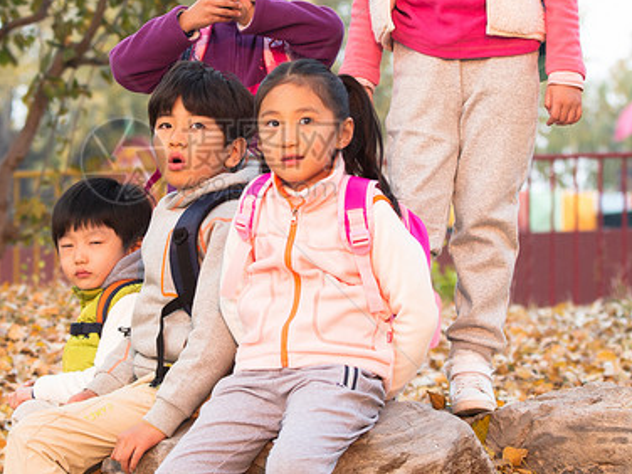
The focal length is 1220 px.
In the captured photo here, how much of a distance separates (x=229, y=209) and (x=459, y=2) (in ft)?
2.72

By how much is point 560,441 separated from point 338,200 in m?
0.91

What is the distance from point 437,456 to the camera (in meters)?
2.70

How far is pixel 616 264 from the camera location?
1078cm

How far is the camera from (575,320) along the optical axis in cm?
715

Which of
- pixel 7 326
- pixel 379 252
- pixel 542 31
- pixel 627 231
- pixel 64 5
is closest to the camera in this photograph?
pixel 379 252

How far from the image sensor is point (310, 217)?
104 inches

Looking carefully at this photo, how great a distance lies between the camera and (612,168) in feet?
93.1

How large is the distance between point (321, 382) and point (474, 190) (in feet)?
2.66

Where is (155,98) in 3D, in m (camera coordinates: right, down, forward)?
(-0.38, -0.33, 2.90)

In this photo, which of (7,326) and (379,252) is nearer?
(379,252)

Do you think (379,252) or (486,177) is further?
(486,177)

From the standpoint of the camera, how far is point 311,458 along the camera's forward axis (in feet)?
7.96

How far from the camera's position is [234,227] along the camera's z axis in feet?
8.92

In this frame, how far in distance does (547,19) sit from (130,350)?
134cm

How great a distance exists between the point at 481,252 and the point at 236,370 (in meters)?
0.81

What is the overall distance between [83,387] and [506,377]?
232 cm

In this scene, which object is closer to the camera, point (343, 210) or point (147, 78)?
point (343, 210)

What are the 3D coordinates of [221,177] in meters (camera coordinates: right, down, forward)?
(-0.23, -0.14, 2.91)

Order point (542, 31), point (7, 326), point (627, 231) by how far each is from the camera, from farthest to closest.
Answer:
point (627, 231)
point (7, 326)
point (542, 31)

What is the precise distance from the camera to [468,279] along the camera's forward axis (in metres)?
3.19

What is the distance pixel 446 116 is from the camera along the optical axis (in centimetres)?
316

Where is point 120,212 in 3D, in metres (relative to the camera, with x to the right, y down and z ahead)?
(-0.53, -0.06, 3.27)
